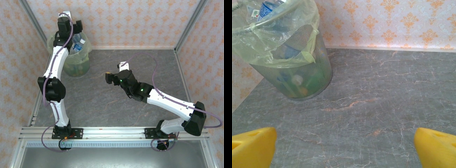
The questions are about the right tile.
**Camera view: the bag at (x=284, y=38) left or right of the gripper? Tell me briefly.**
Confirmed: left.

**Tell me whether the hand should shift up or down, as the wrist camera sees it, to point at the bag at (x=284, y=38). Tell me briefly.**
Up, in the image.

